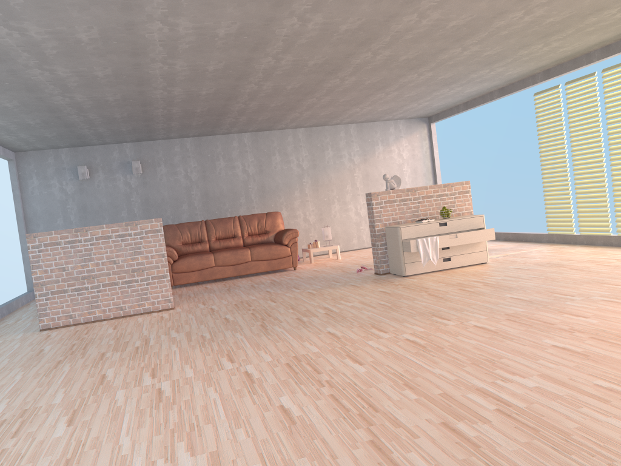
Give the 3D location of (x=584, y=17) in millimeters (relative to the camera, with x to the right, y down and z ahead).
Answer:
(2650, -2087, 5206)

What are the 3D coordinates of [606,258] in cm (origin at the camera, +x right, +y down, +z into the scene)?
(331, 28, 601)

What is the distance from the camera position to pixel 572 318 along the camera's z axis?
3.71 metres

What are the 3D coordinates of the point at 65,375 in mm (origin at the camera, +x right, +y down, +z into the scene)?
(-1759, 1020, 3856)

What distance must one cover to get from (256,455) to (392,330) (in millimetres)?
1964

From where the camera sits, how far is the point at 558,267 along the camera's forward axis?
18.9 ft

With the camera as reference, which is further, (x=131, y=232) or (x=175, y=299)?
(x=175, y=299)

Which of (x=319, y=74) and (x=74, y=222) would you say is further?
(x=74, y=222)

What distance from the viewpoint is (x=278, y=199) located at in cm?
1018

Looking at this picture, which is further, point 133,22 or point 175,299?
point 175,299

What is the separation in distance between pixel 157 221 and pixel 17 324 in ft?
7.18

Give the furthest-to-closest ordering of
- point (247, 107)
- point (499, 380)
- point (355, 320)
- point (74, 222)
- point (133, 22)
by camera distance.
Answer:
1. point (74, 222)
2. point (247, 107)
3. point (355, 320)
4. point (133, 22)
5. point (499, 380)

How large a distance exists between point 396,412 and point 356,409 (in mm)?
200

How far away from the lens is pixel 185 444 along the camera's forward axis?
7.90 ft

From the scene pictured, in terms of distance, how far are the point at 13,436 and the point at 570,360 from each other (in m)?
2.95

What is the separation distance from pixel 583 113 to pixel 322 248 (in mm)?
4419

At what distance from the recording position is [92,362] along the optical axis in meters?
4.13

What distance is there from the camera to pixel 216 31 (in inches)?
171

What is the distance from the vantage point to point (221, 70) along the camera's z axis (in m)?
5.49

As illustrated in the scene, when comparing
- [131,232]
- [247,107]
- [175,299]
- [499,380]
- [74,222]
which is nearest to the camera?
[499,380]

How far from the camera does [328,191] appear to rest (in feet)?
34.2

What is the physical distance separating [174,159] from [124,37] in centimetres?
557

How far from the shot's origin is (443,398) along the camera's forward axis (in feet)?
8.44
